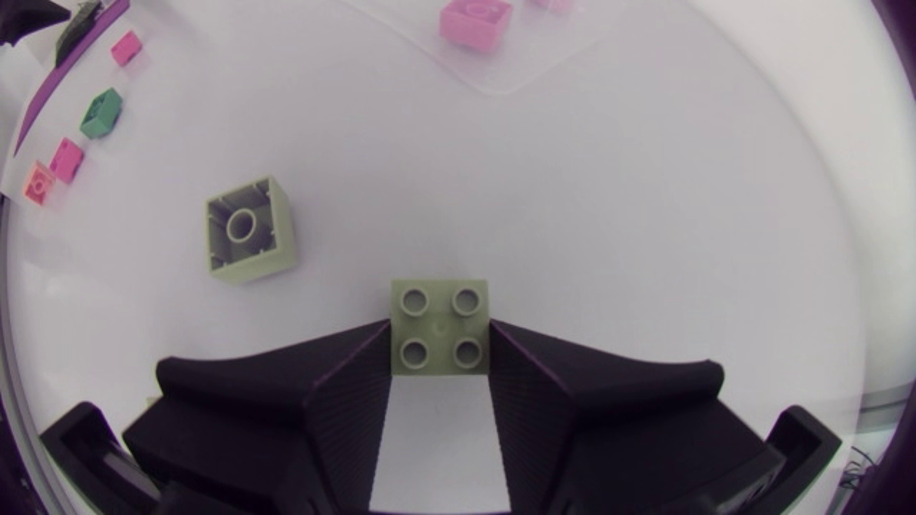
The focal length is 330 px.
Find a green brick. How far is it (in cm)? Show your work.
Position in the image: (440, 308)
Opposite edges: (440, 281), (440, 374)
Apparent size = 374 - 281 = 93 px
Actual size ≈ 2.9 cm
Depth = focal length · actual size / apparent size = 330 · 2.9 / 93 = 10.3 cm
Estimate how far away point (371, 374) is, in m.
0.074
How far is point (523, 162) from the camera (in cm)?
14.4
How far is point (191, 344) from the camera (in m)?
0.105
